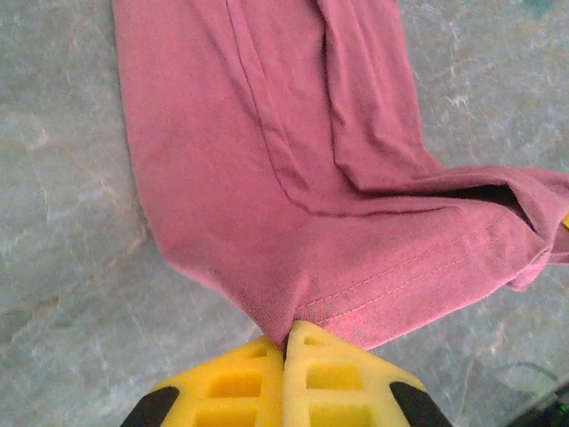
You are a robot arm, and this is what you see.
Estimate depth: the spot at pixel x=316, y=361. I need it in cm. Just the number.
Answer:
6.8
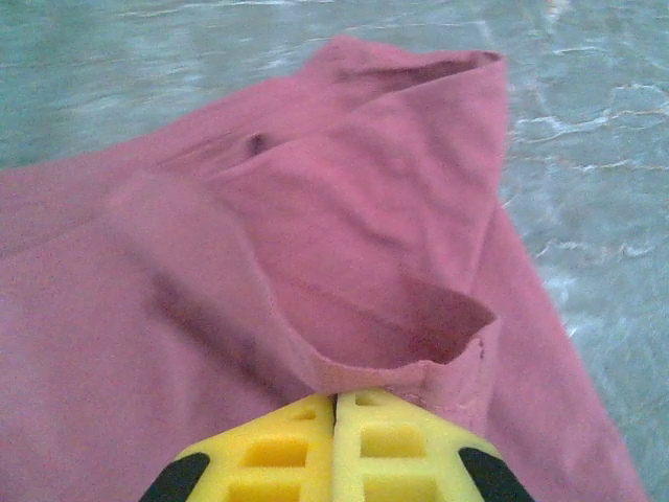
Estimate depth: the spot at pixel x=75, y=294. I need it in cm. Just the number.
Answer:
16.8
